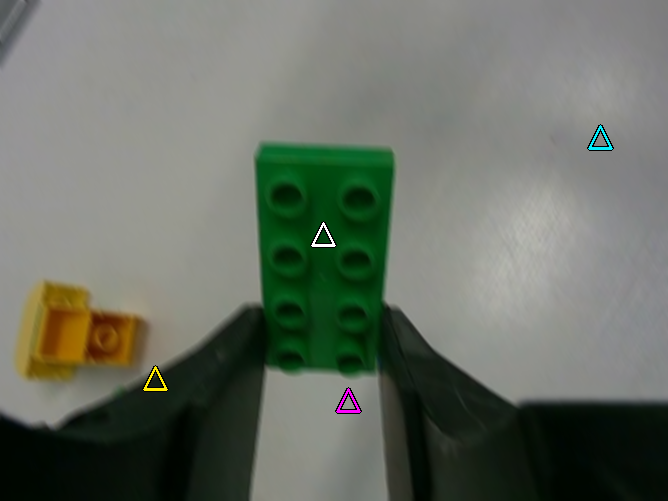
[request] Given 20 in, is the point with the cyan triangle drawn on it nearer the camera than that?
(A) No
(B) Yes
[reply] (B) Yes
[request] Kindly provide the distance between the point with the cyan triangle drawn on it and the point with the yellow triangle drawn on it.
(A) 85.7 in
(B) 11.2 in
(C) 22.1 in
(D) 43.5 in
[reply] (B) 11.2 in
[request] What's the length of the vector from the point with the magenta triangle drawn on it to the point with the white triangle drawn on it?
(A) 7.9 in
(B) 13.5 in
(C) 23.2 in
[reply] (A) 7.9 in
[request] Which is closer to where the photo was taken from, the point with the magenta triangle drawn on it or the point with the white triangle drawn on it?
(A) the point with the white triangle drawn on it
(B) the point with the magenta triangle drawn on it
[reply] (A) the point with the white triangle drawn on it
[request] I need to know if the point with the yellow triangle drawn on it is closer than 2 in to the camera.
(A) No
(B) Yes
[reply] (A) No
